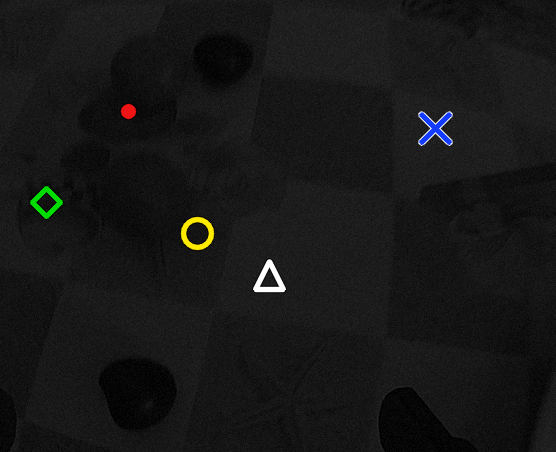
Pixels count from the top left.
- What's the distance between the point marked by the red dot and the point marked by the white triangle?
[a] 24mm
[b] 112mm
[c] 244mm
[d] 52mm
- [b]
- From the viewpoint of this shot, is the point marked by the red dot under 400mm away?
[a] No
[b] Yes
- [b]
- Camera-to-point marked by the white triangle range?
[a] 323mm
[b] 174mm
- [b]
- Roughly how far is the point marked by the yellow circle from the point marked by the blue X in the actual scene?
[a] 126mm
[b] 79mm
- [a]
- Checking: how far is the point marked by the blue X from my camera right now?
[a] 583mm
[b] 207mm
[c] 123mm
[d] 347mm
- [b]
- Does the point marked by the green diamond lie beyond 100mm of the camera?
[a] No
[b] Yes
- [b]
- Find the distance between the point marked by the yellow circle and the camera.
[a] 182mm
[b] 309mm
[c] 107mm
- [a]
